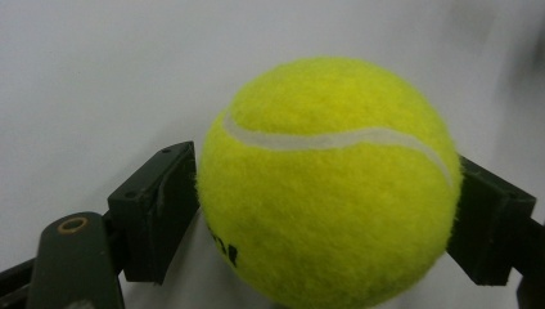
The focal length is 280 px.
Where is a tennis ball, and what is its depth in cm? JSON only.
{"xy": [329, 177], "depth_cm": 4.7}
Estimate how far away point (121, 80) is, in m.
0.12
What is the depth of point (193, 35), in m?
0.14
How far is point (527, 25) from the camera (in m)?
0.19
